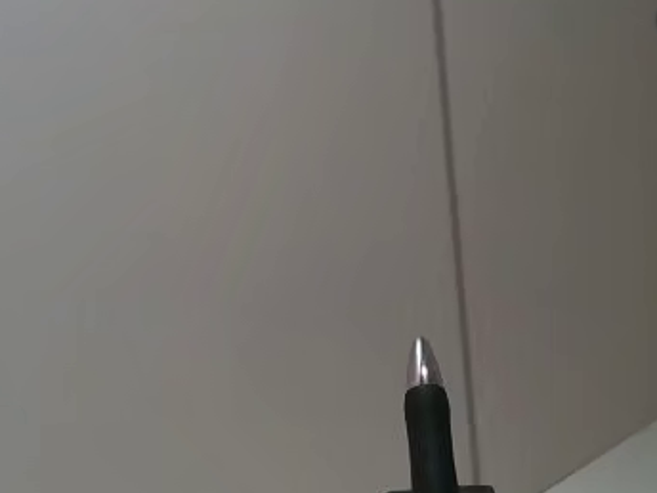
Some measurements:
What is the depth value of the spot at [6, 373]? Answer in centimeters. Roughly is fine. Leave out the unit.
38
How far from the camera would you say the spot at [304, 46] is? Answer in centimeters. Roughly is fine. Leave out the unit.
51
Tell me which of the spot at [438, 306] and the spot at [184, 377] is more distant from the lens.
spot at [438, 306]
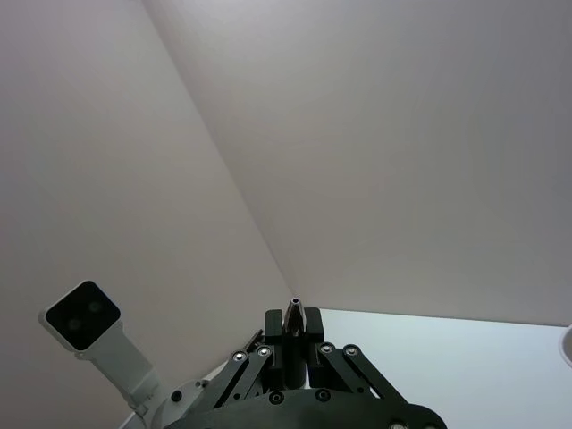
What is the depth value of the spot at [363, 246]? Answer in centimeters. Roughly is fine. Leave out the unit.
65
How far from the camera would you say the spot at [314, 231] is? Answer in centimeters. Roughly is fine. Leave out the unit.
74
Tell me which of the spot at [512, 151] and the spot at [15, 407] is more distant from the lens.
spot at [15, 407]
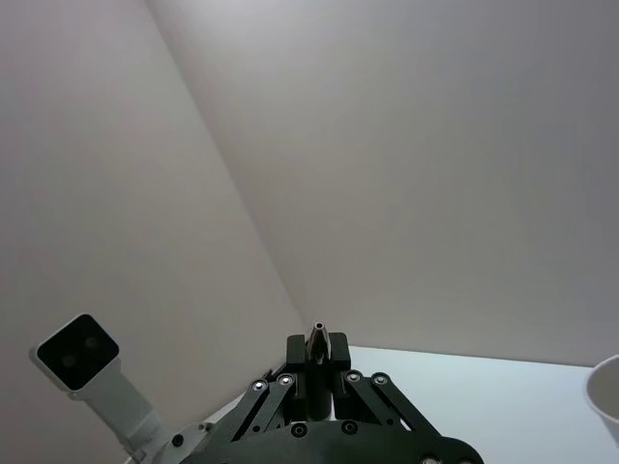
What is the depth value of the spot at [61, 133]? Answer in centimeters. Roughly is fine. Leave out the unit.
60
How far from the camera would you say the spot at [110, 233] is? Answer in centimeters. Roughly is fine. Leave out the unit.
63
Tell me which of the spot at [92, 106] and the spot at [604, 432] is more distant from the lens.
spot at [92, 106]
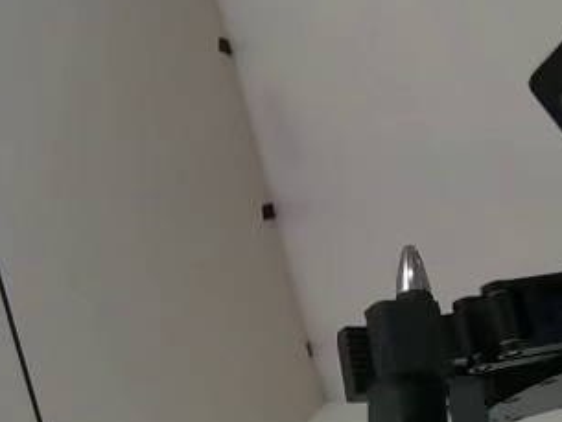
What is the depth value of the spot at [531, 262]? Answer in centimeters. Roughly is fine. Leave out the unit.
79
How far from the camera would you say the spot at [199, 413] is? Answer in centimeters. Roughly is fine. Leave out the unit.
73
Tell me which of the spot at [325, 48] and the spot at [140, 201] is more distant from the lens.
spot at [325, 48]
